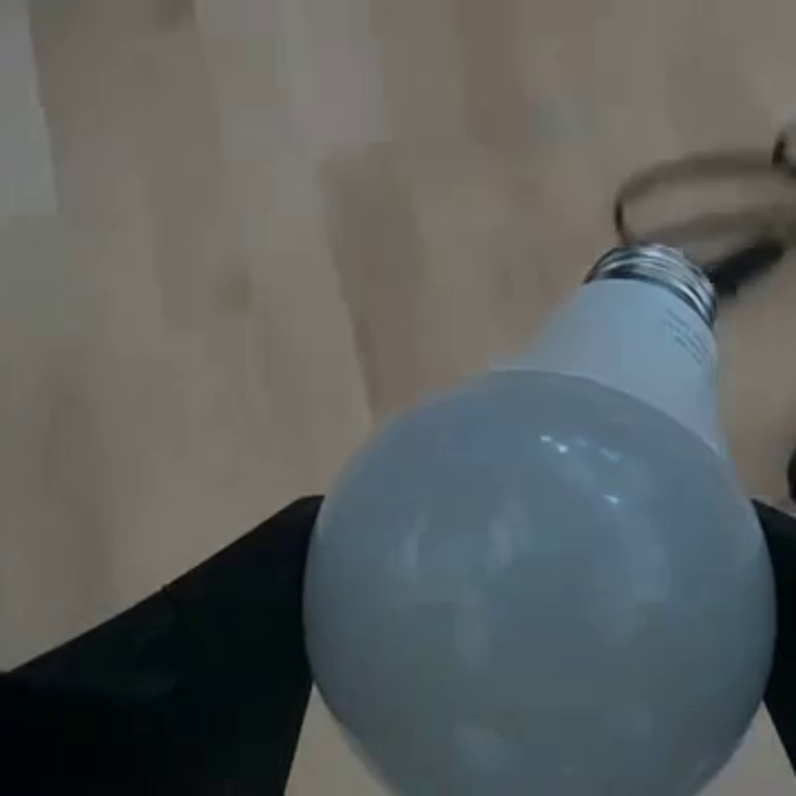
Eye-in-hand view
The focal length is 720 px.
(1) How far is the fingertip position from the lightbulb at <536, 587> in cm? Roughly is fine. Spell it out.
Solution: four centimetres
